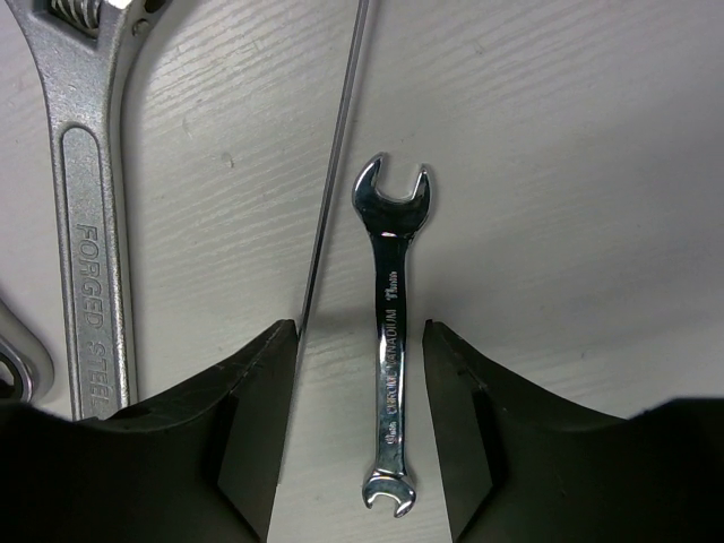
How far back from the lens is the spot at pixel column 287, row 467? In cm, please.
Around 17.4 cm.
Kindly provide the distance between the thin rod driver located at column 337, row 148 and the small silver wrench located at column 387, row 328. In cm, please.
I'd say 6.0 cm.
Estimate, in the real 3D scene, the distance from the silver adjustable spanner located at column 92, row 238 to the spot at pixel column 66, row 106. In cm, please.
I get 4.1 cm.
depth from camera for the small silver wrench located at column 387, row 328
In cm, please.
It's roughly 14.8 cm from the lens.
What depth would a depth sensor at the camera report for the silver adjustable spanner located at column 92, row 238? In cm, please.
Somewhere near 14.5 cm.
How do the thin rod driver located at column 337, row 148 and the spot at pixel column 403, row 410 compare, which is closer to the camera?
That's the thin rod driver located at column 337, row 148.
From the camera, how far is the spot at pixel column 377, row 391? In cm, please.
Close to 15.7 cm.
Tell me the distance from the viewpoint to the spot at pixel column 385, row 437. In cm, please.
Approximately 16.2 cm.
